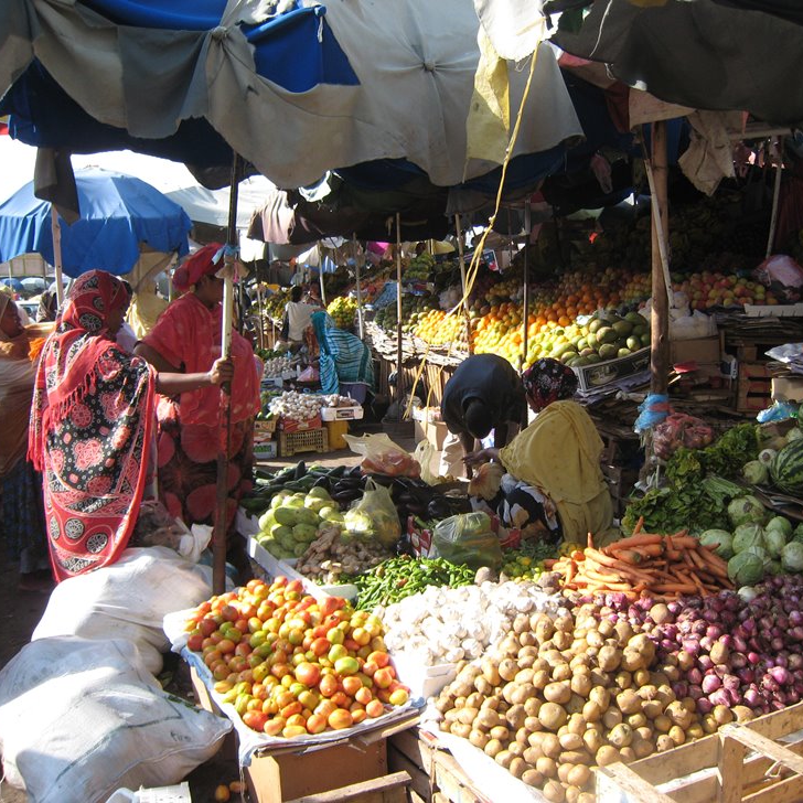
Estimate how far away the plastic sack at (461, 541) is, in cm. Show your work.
Edges: (428, 553), (503, 553)
Physical span ≈ 38.5 cm
Apparent span = 503 - 428 = 75 px
Focal length ≈ 750 px
Distance = focal length · physical span / apparent span = 750 · 38.5 / 75 = 385.0 cm
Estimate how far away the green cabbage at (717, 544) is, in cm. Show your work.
Edges: (699, 541), (732, 541)
Physical span ≈ 17.1 cm
Apparent span = 732 - 699 = 33 px
Distance = focal length · physical span / apparent span = 750 · 17.1 / 33 = 388.6 cm
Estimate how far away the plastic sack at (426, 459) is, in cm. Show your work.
Edges: (427, 439), (426, 483)
Physical span ≈ 36.3 cm
Apparent span = √((427 - 426)² + (483 - 439)²) = 44 px
Distance = focal length · physical span / apparent span = 750 · 36.3 / 44 = 618.7 cm
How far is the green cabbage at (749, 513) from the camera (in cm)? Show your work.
Edges: (726, 511), (766, 511)
Physical span ≈ 21.6 cm
Apparent span = 766 - 726 = 40 px
Distance = focal length · physical span / apparent span = 750 · 21.6 / 40 = 405.0 cm
